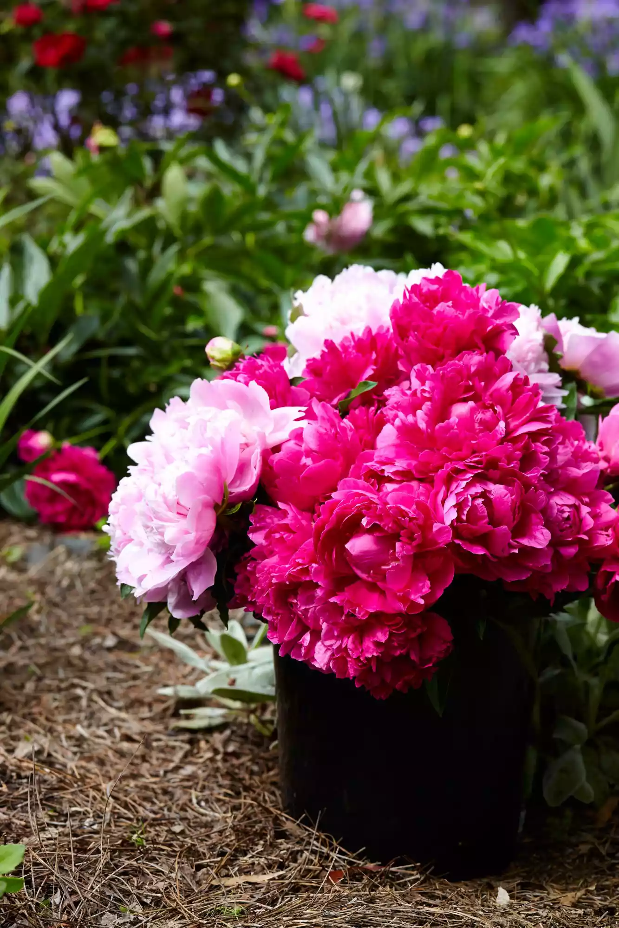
**Figure out the length of the white-pink flower located at <190, 489>. Round it.**
21cm.

**I need the width of the dark plastic container. Round it.**
23cm.

**Looking at the picture, what's the actual width of the green leaf located at <595, 107>? Round it.**
4cm.

**how big is the magenta peony located at <451, 320> lengthwise
Round it.**
12cm.

